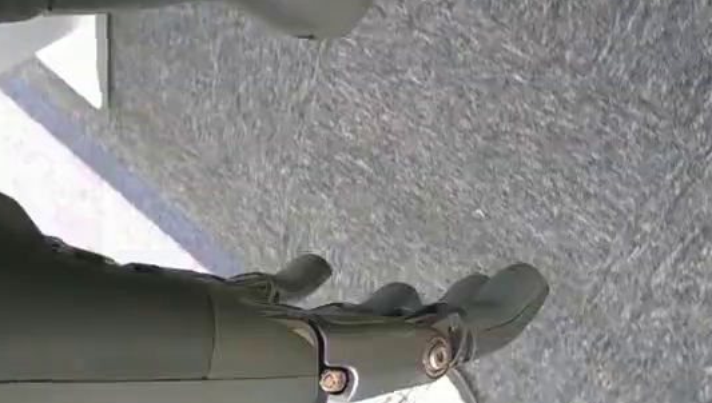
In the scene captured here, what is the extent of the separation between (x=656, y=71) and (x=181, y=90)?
0.75 meters

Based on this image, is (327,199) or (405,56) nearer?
(405,56)

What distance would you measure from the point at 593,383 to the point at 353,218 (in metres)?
0.41

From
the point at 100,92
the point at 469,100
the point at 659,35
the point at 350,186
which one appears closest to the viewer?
the point at 659,35

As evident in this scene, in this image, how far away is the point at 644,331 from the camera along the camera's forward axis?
682mm

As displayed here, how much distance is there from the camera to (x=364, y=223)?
885mm

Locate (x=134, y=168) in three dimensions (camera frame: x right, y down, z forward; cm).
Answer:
(-44.2, -6.5, 118.0)

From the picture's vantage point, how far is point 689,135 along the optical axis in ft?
1.87

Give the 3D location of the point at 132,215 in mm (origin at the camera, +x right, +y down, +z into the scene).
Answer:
(-472, 30, 1250)

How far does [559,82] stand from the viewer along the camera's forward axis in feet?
2.07

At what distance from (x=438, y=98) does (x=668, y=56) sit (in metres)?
0.27

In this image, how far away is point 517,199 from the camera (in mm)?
717

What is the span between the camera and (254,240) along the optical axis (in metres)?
1.06

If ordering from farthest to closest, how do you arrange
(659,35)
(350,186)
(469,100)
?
(350,186), (469,100), (659,35)

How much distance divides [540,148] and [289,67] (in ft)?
1.27

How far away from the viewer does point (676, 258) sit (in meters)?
0.62

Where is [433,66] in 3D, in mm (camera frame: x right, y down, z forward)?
(97, -168, 716)

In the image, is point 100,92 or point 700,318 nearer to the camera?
point 700,318

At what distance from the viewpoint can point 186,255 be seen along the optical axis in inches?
47.11

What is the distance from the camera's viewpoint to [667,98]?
0.57 meters

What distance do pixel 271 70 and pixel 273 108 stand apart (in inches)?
2.38

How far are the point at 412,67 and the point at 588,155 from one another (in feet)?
0.80

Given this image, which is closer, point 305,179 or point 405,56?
point 405,56
